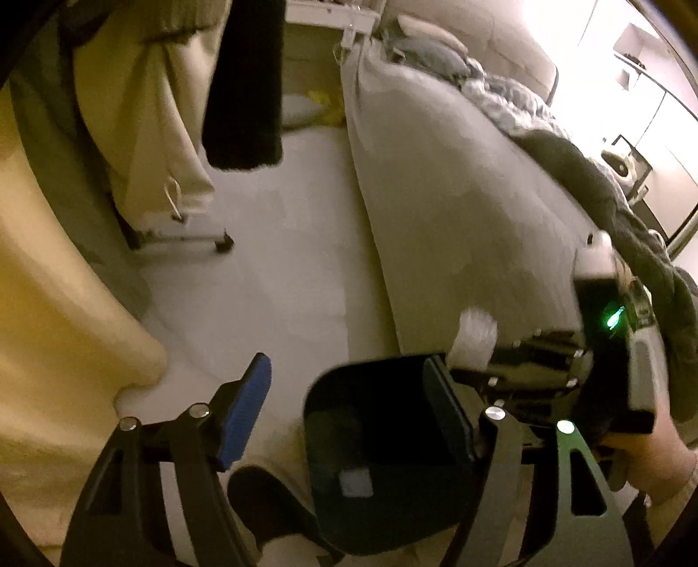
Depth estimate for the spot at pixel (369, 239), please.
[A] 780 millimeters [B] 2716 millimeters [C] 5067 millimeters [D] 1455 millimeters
A
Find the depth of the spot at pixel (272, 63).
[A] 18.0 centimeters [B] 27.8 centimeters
B
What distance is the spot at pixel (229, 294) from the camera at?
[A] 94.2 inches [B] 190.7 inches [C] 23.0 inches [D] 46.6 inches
C
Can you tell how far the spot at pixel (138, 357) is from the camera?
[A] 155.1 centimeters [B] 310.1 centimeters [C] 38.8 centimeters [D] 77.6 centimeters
C
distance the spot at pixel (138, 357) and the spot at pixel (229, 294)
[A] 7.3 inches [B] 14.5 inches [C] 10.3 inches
C
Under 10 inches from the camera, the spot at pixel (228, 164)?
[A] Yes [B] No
B
